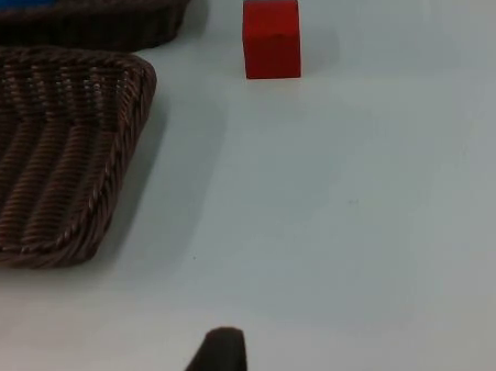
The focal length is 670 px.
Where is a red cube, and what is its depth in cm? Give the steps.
Location: (271, 38)
Edge pixels: (242, 38), (300, 38)
Size in the image = 300 - 242 = 58 px
Physical size ≈ 4.8 cm
Depth = focal length * physical size / size in the image = 670 * 4.8 / 58 = 55.4 cm
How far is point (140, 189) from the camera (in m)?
0.52
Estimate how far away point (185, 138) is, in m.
0.55
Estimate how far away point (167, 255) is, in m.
0.48
